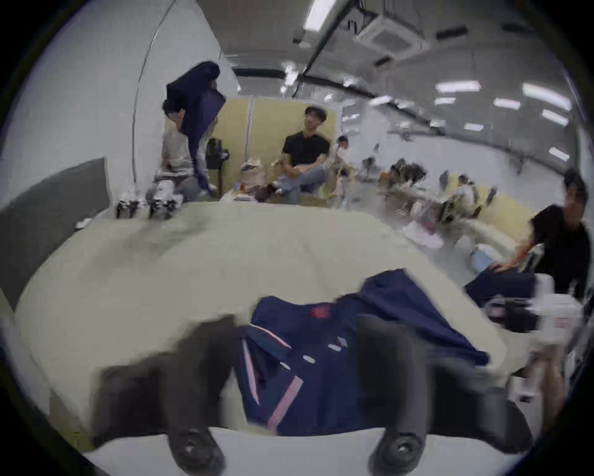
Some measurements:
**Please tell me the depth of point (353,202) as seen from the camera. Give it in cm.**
334.6 cm

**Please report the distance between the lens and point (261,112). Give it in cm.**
158.1 cm

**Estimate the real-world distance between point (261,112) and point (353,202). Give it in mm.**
2418 mm

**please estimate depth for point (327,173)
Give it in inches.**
51.8 in

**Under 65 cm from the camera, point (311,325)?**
yes

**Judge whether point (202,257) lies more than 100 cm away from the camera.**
no

